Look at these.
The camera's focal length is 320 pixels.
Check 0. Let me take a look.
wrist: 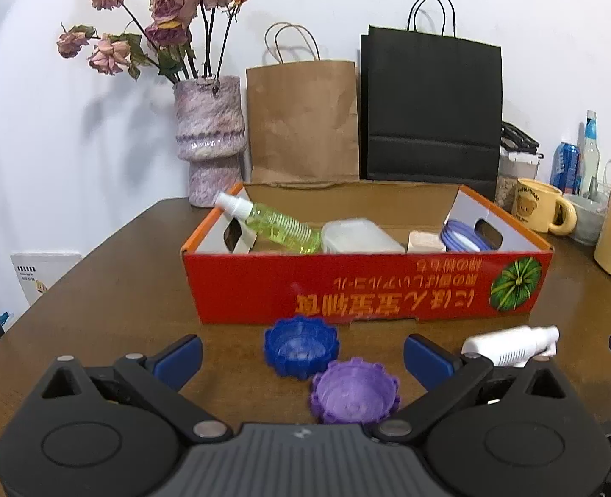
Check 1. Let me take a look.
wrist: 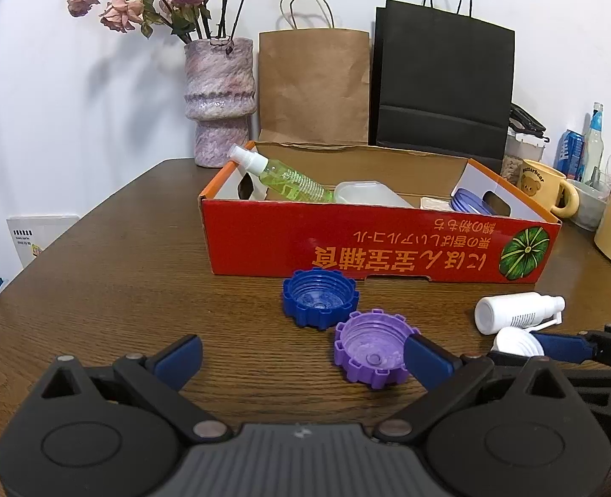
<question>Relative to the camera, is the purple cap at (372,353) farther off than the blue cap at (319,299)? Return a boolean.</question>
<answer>false</answer>
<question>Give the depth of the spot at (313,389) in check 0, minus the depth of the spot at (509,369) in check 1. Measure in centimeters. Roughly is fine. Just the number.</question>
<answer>10</answer>
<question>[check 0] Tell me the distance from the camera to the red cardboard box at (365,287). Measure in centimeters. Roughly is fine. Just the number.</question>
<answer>24</answer>
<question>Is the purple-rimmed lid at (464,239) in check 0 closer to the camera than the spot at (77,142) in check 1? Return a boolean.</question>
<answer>true</answer>
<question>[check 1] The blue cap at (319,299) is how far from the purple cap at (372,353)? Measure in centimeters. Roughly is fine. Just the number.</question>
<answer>6</answer>
